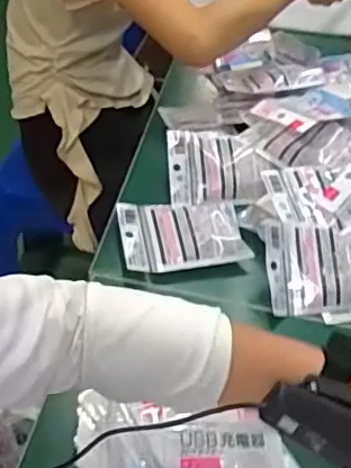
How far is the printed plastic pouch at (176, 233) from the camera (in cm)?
69.4
